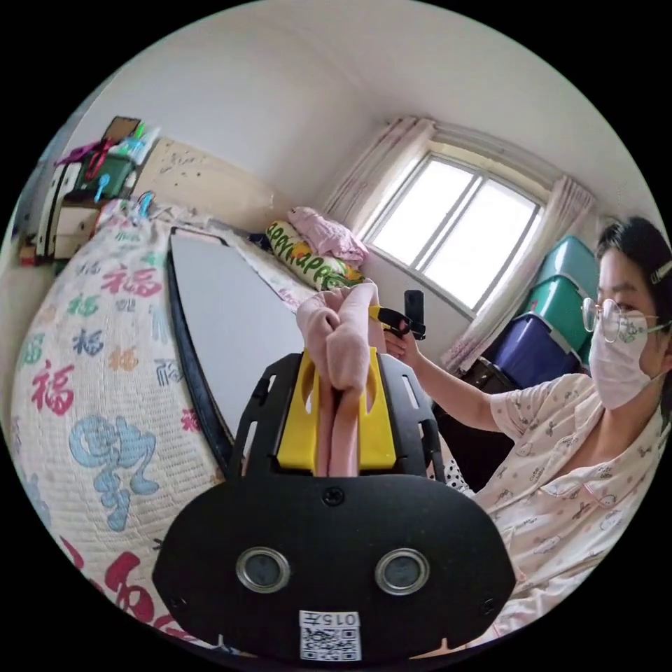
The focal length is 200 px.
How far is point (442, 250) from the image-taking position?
1.923m

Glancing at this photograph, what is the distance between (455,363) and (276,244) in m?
2.118

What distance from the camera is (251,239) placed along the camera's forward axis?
1972 mm

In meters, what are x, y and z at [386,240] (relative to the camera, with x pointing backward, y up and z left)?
(-2.315, 1.346, -0.620)

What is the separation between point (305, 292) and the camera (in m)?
1.535

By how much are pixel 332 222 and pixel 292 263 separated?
633 millimetres

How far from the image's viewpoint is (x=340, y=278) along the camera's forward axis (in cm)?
185.7

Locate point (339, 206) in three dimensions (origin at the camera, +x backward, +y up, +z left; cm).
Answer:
(-221.0, 180.3, -0.1)

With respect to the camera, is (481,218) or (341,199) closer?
(481,218)

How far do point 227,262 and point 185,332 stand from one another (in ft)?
2.543

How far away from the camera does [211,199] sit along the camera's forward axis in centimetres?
149.7

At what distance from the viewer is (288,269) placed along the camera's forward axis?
6.188 feet

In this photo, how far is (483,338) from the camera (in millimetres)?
1374

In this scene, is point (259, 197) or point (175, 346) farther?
point (259, 197)

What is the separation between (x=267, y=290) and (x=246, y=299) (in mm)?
244

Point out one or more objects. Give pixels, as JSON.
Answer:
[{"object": "pink long sleeve", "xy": [343, 350]}, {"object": "patterned bedspread", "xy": [105, 392]}]

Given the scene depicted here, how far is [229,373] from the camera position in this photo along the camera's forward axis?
1.479 ft

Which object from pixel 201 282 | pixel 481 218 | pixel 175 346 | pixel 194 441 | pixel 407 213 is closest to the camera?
pixel 194 441
